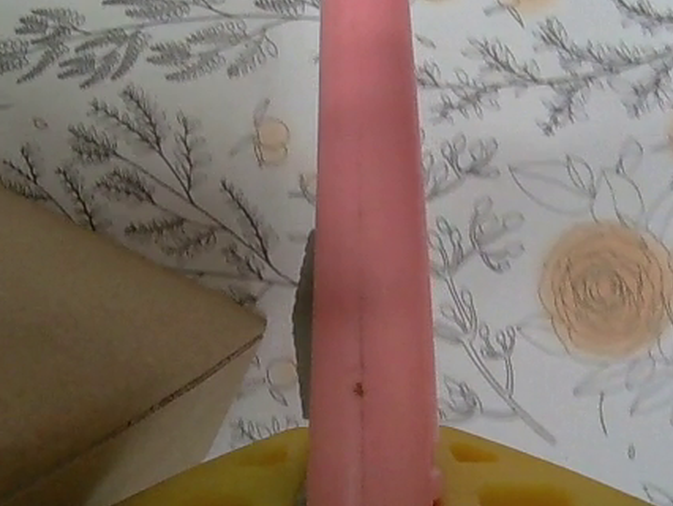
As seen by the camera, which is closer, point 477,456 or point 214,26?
point 477,456

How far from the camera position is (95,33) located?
18.4 centimetres

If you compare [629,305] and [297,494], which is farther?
[629,305]

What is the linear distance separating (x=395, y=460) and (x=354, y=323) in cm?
1.4

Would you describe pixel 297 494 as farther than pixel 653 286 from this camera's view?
No

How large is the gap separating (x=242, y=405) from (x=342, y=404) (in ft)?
0.410

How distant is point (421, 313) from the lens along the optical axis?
65mm

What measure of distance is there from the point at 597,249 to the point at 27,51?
180 millimetres

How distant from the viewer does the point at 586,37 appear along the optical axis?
179mm

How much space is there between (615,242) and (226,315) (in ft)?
0.371

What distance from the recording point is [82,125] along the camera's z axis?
7.23 inches

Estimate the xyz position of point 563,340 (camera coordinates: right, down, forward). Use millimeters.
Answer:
(66, 26, 178)

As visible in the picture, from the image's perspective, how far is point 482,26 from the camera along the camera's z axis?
0.591 ft

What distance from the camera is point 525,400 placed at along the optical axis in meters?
0.178

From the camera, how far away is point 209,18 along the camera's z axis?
7.20 inches

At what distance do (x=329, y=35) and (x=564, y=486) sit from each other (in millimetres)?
61

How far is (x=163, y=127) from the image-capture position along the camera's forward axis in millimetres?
183

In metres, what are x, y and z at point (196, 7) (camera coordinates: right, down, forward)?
(-0.042, -0.074, 0.183)

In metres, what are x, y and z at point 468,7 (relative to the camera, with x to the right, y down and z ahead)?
(0.040, -0.074, 0.180)

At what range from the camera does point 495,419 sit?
17.9 cm

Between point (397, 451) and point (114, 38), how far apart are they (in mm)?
165
